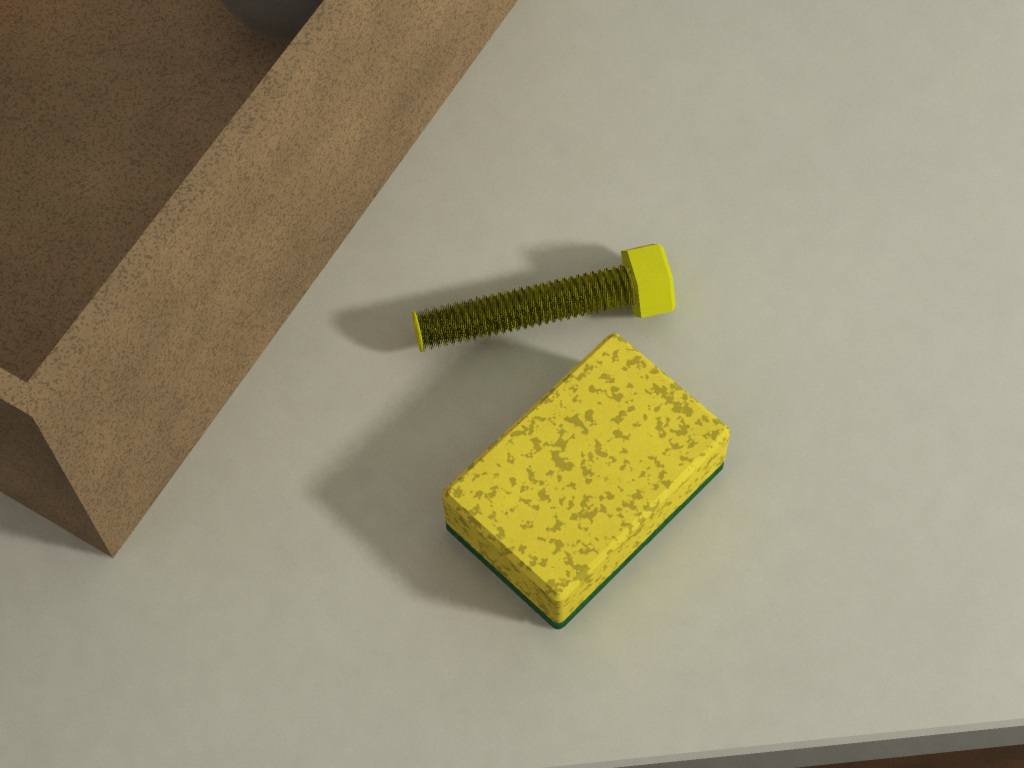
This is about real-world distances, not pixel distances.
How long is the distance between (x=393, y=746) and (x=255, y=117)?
0.213m

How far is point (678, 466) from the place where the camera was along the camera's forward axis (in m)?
0.664

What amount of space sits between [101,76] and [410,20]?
14.7cm

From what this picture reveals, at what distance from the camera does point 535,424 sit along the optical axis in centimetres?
67.2

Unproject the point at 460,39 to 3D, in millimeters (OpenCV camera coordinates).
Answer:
(-20, -132, 750)

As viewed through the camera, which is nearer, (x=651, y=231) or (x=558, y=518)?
(x=558, y=518)

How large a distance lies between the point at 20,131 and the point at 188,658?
0.227 metres

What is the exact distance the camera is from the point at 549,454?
0.667 meters

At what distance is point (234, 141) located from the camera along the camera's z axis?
62.0 cm

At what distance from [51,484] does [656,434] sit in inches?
7.99

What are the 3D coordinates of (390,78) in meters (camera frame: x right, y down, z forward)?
(-0.044, -0.110, 0.705)

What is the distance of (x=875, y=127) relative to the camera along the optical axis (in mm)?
759

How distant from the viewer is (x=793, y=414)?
707 millimetres

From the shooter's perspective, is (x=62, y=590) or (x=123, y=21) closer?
(x=62, y=590)

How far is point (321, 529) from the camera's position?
2.268 ft

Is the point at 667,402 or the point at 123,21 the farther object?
the point at 123,21

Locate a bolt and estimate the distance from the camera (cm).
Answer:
[556, 300], 70.7 cm

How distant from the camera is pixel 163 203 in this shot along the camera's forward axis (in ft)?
2.448
